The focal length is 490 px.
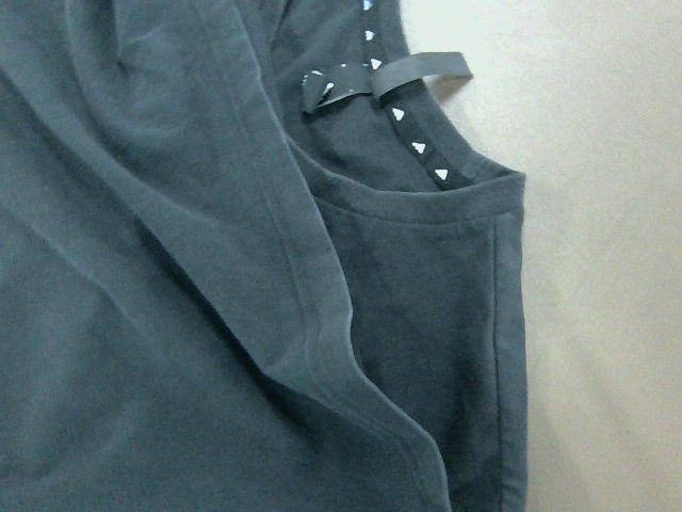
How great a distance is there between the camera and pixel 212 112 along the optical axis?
254 millimetres

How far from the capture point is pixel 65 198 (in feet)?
0.830

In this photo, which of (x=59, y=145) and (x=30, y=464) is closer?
(x=30, y=464)

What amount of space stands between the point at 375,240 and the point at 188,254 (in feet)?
0.291

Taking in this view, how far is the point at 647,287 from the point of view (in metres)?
0.208

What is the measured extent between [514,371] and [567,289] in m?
0.044

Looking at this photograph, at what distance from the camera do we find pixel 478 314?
0.702 ft

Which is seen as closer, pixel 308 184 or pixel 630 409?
pixel 630 409

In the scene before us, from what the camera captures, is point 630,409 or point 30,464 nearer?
point 630,409

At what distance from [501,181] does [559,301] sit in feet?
0.193

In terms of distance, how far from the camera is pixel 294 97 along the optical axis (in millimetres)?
269

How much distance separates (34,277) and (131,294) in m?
0.057

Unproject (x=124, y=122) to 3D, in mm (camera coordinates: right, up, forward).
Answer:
(-119, 72, 269)

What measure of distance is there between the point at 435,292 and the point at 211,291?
4.02 inches

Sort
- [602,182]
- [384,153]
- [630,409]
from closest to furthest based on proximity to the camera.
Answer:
1. [630,409]
2. [602,182]
3. [384,153]

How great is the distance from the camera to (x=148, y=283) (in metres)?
0.234

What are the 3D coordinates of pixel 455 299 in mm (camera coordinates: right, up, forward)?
(51, -20, 221)

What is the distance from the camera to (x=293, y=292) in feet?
0.732

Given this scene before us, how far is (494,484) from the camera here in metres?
0.195

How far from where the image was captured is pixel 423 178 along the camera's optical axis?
24.1 cm

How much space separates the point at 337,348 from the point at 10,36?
0.887 ft

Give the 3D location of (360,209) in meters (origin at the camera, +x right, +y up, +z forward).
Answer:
(0.009, 0.022, 0.240)

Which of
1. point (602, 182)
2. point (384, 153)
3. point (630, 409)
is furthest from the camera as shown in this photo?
point (384, 153)
